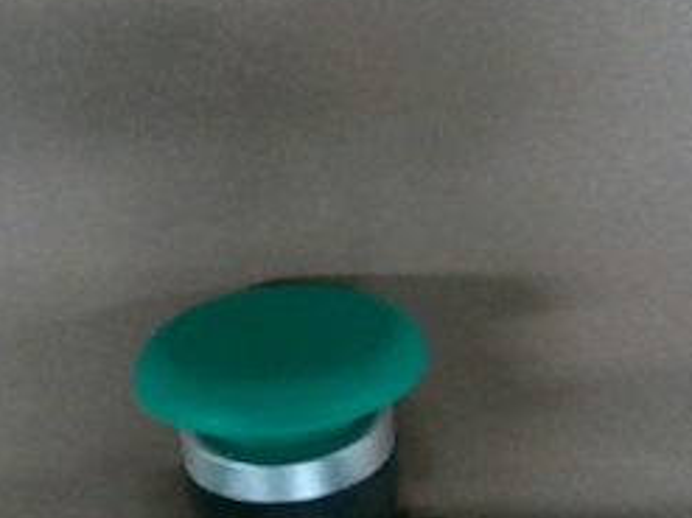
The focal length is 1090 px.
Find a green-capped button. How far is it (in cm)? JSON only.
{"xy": [270, 371], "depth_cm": 14.1}
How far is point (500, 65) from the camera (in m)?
0.149
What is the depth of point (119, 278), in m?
0.163
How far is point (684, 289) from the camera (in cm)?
15.4
